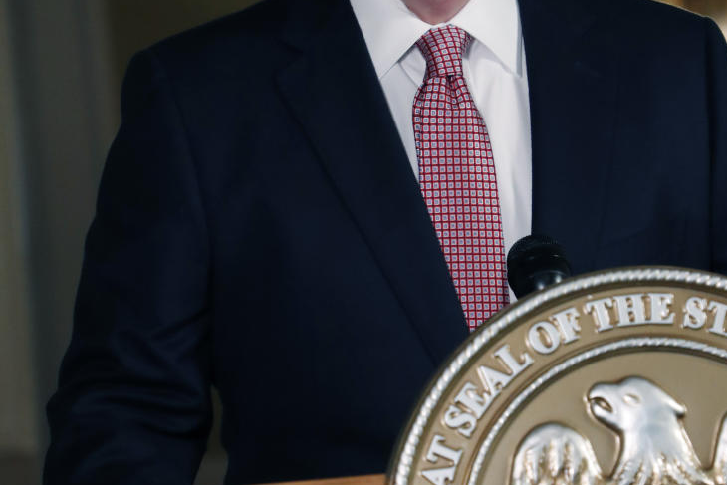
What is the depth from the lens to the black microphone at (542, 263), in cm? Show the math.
Opposite edges: (506, 277), (564, 254)
Physical size parallel to the image plane ≈ 4.3 cm
Size in pixels = √((564 - 506)² + (277 - 254)²) = 62 px
Focal length ≈ 6070 px
Depth = focal length · physical size / size in pixels = 6070 · 4.3 / 62 = 421.0 cm
